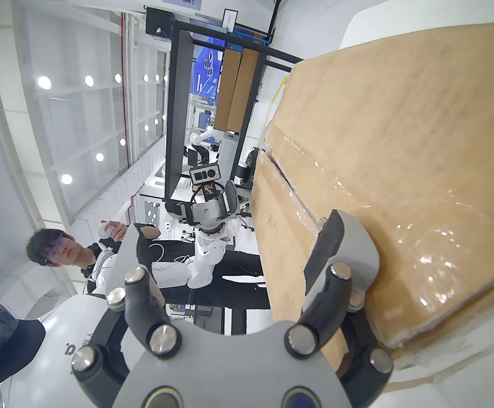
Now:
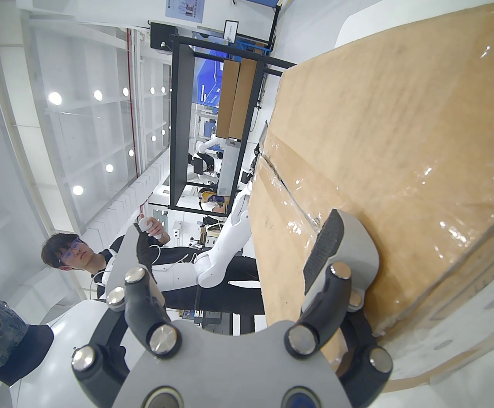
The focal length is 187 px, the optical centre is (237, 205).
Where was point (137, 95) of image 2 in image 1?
[130, 82]
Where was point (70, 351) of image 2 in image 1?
[63, 347]
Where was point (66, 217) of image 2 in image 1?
[55, 206]
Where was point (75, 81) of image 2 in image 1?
[65, 65]
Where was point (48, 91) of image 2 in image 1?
[37, 75]
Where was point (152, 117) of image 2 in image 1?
[145, 106]
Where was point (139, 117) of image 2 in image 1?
[131, 105]
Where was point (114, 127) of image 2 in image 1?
[105, 115]
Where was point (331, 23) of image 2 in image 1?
[333, 19]
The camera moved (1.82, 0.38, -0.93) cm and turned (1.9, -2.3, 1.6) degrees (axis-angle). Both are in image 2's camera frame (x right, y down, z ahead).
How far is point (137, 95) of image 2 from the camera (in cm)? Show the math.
In image 1: (130, 82)
Lens distortion: too large to triangulate
Depth ≈ 434.1 cm
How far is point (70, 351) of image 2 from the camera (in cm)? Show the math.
In image 1: (63, 347)
Lens distortion: too large to triangulate
Depth ≈ 35.0 cm
